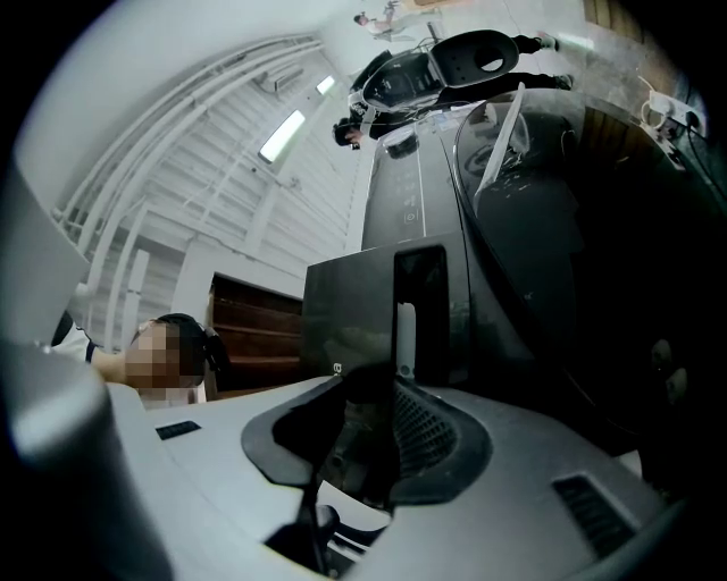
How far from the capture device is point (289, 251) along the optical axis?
2096 millimetres

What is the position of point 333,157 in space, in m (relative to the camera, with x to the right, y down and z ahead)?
(-0.645, -2.624, 2.864)

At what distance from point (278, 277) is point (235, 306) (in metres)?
0.542

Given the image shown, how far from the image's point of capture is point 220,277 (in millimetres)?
1250

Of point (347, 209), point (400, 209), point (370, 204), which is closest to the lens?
point (400, 209)

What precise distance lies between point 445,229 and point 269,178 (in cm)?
248.8

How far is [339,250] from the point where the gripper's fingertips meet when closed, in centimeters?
302.0

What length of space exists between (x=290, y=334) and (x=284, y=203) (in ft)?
5.467

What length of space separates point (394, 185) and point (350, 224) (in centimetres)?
326.6

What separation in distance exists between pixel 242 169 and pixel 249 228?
28.66 inches

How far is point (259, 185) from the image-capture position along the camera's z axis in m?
1.688

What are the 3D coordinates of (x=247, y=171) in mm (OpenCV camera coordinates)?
(-1380, -1375, 1524)

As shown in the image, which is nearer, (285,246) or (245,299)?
(245,299)

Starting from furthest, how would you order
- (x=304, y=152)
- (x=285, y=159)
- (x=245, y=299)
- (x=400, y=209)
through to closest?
(x=304, y=152), (x=285, y=159), (x=245, y=299), (x=400, y=209)

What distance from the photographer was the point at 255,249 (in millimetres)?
1502

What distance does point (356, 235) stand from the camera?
134.22 inches

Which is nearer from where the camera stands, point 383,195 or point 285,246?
point 383,195

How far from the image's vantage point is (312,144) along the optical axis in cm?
236.6

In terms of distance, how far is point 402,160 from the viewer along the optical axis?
23.9 centimetres

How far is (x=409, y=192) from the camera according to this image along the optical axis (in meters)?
0.213

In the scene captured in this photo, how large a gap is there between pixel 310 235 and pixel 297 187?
0.730 meters

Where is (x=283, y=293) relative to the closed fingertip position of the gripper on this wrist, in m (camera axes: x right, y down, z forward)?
(-0.900, -0.020, 1.675)

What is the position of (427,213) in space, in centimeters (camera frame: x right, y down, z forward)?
(7.3, -9.2, 19.0)

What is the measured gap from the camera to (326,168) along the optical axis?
2706 mm

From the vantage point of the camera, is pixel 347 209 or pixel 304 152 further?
pixel 347 209

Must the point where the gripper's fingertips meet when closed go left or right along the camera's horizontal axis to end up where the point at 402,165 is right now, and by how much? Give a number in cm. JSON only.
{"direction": "right", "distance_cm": 6.5}

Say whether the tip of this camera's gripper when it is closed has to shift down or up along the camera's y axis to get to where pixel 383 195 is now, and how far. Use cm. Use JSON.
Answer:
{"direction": "up", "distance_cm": 19.5}
